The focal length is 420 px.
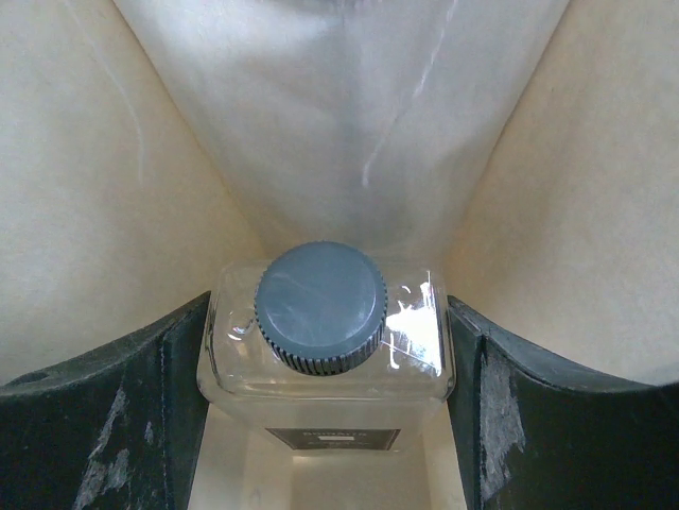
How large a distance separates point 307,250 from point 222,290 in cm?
3.2

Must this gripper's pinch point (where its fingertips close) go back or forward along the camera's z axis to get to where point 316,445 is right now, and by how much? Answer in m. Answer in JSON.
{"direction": "forward", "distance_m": 0.025}

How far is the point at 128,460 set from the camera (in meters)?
0.078

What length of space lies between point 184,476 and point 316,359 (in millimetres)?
46

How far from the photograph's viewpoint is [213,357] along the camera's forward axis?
0.388 ft

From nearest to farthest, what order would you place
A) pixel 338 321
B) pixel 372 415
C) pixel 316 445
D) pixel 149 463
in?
1. pixel 149 463
2. pixel 338 321
3. pixel 372 415
4. pixel 316 445

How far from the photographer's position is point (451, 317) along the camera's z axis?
12.8cm

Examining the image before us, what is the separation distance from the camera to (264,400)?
0.117 metres

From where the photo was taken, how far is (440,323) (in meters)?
0.126

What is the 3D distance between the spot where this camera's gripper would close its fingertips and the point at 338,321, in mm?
42

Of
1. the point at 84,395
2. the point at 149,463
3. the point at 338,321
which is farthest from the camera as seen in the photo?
the point at 338,321

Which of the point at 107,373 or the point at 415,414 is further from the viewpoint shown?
the point at 415,414

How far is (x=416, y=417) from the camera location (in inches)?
5.19

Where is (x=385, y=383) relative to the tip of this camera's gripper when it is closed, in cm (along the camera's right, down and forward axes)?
(1.4, 2.0, -3.3)

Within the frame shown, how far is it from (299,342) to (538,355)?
0.182 feet

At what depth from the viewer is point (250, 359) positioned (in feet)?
0.384

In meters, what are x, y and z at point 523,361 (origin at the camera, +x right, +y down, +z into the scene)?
(0.036, 0.023, 0.086)

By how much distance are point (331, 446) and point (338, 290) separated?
0.324 feet

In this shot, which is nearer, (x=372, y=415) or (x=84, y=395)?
(x=84, y=395)

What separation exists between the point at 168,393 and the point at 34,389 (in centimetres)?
4.1

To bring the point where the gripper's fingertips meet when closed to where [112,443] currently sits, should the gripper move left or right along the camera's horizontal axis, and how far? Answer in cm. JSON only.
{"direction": "left", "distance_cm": 3.8}

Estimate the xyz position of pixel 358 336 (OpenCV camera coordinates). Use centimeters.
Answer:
(0.3, 2.1, 10.6)

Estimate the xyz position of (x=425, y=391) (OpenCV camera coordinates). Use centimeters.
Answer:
(2.2, 4.0, 11.8)

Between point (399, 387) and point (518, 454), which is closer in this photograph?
point (518, 454)

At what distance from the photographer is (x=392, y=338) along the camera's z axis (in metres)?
0.122

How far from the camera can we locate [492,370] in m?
0.095
